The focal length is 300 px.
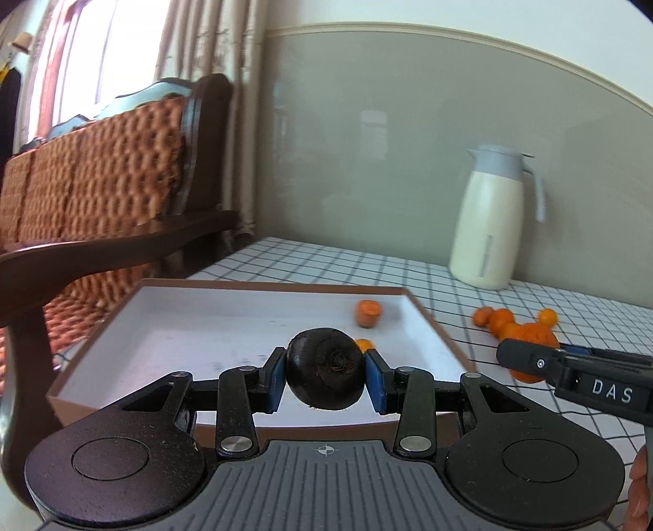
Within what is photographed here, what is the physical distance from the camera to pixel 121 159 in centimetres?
58.4

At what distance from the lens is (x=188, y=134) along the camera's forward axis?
549mm

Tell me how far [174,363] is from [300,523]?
267 mm

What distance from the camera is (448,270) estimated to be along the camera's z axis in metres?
0.615

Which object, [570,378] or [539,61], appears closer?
[570,378]

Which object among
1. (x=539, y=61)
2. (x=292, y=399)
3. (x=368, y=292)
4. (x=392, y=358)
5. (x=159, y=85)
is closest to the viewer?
(x=292, y=399)

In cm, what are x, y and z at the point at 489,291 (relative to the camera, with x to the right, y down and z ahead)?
(31.0, 1.8, 52.0)

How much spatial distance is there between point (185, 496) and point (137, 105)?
2.945 feet

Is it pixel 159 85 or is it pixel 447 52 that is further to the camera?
pixel 159 85

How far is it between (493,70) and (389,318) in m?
0.613

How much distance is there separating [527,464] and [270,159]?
2.496 ft

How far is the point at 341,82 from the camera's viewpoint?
0.597 m

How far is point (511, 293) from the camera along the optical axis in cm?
52.0

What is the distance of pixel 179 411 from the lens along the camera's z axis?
0.234 ft

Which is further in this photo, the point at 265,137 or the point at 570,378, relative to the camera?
the point at 265,137

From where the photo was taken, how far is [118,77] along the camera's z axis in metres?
0.830

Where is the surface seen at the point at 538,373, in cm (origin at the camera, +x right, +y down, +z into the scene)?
(11.1, 4.8, 12.6)

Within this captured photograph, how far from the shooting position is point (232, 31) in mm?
541

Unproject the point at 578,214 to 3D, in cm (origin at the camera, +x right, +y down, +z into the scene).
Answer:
(60.4, -16.0, 52.8)

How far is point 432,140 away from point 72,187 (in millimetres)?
1003

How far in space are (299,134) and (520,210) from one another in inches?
20.30

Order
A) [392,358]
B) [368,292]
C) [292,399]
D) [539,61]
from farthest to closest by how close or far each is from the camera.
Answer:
1. [539,61]
2. [368,292]
3. [392,358]
4. [292,399]

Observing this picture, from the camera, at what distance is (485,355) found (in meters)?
0.323
